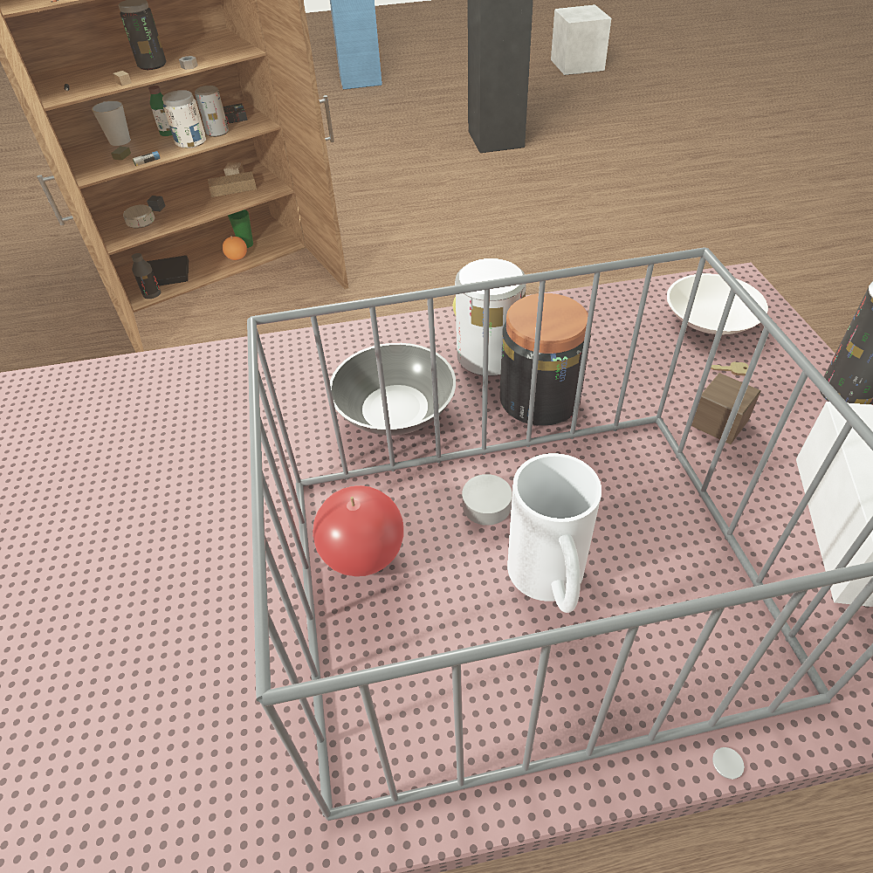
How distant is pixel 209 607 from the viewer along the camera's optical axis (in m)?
0.583

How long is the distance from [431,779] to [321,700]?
0.327ft

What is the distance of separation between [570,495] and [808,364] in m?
0.199

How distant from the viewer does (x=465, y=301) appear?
704mm

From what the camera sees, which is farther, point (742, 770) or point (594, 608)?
point (594, 608)

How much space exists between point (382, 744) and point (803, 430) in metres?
0.537

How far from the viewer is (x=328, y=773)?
1.581 feet

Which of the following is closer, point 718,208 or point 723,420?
point 723,420

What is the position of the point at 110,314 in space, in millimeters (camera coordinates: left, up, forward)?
(1010, 377, 2118)

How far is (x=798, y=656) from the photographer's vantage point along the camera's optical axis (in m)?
0.527

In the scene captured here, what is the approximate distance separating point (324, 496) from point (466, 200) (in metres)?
2.091

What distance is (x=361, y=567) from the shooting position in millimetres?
559

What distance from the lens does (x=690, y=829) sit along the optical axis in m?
1.099

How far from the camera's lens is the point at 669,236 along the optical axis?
2.302 metres

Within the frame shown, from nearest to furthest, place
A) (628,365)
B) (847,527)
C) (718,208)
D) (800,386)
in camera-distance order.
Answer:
1. (800,386)
2. (847,527)
3. (628,365)
4. (718,208)

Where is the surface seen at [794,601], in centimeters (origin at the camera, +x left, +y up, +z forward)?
(-19.0, -8.7, 36.2)

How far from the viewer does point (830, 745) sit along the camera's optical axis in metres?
0.487
